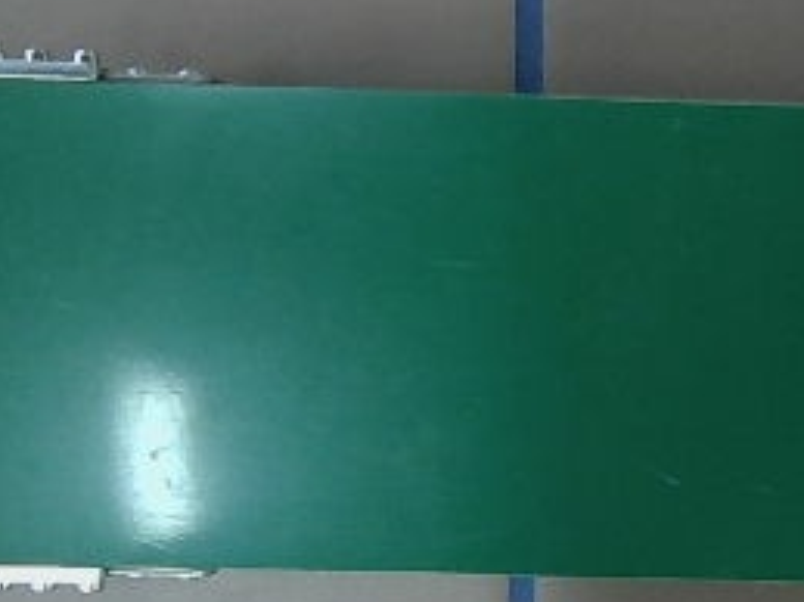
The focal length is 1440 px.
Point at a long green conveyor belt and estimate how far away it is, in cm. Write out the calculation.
Pixel: (181, 324)
Endpoints: (682, 574), (689, 102)
Apparent size = sqrt((689 - 682)^2 + (574 - 102)^2) = 472 px
Physical size ≈ 14.7 cm
Distance = focal length * physical size / apparent size = 1440 * 14.7 / 472 = 44.8 cm
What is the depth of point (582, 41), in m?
0.504
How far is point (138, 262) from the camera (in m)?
0.441
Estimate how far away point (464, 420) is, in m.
0.450
